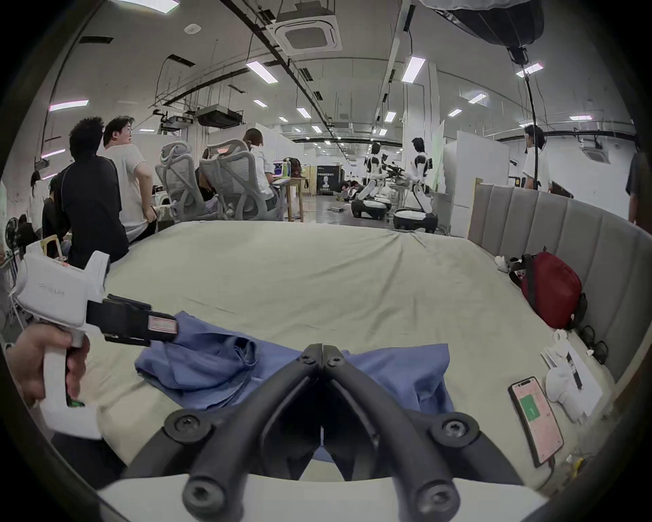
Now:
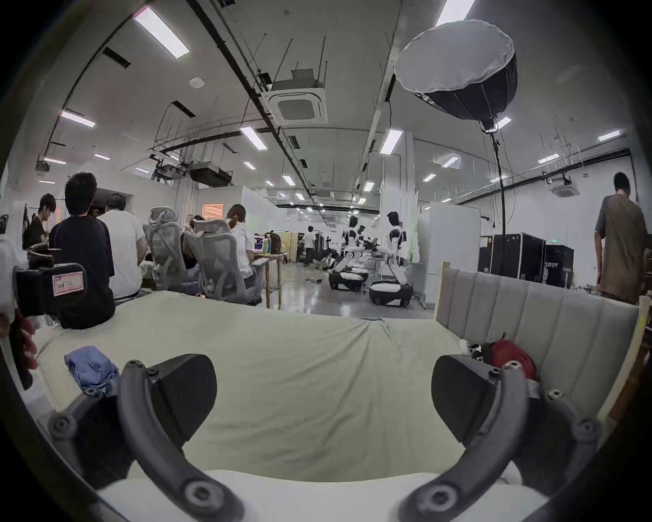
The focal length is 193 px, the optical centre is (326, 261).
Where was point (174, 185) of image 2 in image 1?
[182, 135]
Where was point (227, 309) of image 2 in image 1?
[249, 224]
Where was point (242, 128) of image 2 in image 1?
[249, 64]
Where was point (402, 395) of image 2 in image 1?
[447, 295]
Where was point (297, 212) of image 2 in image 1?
[314, 147]
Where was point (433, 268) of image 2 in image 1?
[459, 200]
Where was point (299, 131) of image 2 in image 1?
[311, 63]
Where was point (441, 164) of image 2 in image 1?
[467, 99]
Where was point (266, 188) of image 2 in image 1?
[280, 125]
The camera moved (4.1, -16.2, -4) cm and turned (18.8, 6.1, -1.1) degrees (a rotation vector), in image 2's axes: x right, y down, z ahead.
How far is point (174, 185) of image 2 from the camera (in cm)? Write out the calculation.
In image 1: (182, 135)
Lens distortion: too large to triangulate
Estimated depth ≈ 553.5 cm
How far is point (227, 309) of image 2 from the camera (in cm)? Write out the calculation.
In image 1: (249, 224)
Lens distortion: too large to triangulate
Estimated depth ≈ 102.9 cm
